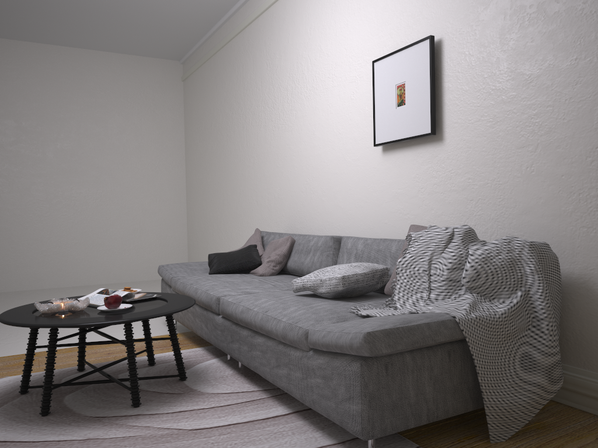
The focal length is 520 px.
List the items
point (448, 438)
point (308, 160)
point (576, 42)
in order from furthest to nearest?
point (308, 160) > point (576, 42) > point (448, 438)

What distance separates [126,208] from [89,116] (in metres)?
1.34

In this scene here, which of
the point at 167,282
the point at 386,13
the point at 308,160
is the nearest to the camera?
the point at 386,13

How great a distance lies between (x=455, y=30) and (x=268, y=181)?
2652 millimetres

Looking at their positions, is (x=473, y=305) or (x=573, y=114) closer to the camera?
(x=473, y=305)

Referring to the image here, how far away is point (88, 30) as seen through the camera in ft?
20.8

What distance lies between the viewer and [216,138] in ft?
21.2

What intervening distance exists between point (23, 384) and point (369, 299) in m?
1.81

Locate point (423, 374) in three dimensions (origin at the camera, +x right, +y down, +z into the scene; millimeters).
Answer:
(386, 557, 1917)

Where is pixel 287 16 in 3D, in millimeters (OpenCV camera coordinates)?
(-292, -1893, 4690)

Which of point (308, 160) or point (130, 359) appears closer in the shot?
point (130, 359)

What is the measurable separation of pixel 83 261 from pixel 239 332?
5.10 meters

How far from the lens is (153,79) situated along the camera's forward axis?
747cm

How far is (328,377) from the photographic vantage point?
1963mm

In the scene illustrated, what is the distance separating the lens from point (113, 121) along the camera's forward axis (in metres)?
7.20

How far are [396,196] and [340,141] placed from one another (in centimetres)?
82

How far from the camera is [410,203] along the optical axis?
3.29 m

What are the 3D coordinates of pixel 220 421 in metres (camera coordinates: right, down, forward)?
(-0.43, 0.85, 2.23)

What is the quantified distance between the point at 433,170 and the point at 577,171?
93 cm

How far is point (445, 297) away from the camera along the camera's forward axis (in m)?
2.25

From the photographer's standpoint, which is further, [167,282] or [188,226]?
[188,226]

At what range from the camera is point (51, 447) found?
2018mm

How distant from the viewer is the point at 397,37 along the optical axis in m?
3.35
